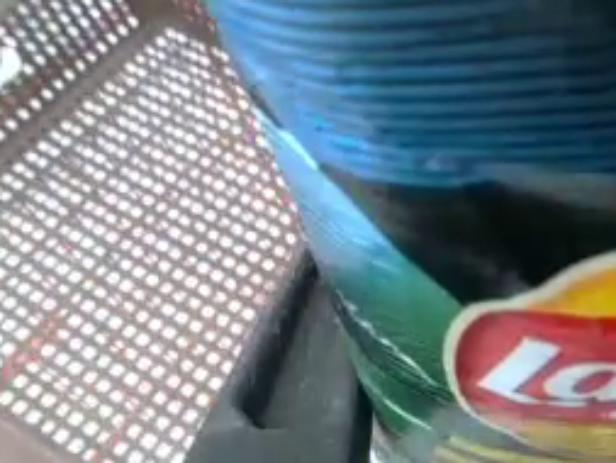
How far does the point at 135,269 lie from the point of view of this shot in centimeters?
52.8 centimeters

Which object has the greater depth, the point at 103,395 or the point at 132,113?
the point at 132,113

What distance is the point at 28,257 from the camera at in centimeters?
54.1 centimeters

